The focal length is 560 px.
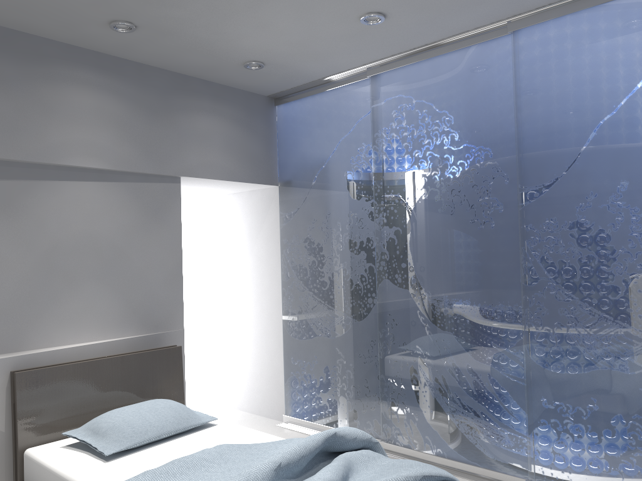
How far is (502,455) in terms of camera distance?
3.32 metres

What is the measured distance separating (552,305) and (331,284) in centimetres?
170

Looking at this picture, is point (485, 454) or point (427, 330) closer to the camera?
point (485, 454)

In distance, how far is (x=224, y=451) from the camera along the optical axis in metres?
2.65

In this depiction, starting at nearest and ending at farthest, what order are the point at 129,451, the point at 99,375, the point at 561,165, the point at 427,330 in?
the point at 129,451 < the point at 561,165 < the point at 99,375 < the point at 427,330

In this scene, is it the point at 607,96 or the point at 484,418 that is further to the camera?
the point at 484,418

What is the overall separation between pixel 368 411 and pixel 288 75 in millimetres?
2544

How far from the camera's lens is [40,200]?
3315mm

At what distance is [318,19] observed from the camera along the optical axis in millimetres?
3173

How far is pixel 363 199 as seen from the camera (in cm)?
407

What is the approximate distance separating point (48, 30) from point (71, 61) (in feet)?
0.80

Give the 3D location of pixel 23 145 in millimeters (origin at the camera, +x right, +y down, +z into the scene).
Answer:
(-1710, -546, 3196)

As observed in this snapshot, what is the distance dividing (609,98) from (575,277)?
954 millimetres

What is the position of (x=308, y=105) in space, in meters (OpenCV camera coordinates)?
(-0.10, -1.08, 4.46)

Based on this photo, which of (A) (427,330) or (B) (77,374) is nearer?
(B) (77,374)

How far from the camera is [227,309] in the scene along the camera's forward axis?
5212mm

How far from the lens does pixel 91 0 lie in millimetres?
2861

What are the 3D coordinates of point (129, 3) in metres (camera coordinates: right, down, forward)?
(-1.00, -1.24, 2.90)

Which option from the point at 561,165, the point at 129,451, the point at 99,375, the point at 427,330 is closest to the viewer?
the point at 129,451

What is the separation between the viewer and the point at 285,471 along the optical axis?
7.50 ft

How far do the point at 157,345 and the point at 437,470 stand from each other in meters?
2.22

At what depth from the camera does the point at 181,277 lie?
4000 millimetres

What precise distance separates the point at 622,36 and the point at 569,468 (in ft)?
7.57
